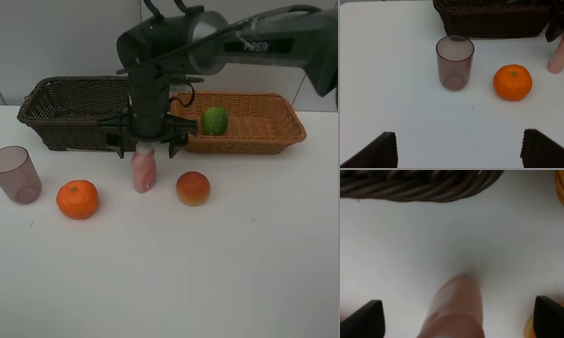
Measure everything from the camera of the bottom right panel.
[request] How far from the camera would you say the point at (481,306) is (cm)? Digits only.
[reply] 18.5
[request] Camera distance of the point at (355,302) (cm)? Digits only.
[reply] 19.7
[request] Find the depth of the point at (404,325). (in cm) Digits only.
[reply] 19.8
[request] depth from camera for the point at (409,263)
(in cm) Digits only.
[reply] 19.4
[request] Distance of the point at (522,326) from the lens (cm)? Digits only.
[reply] 19.6
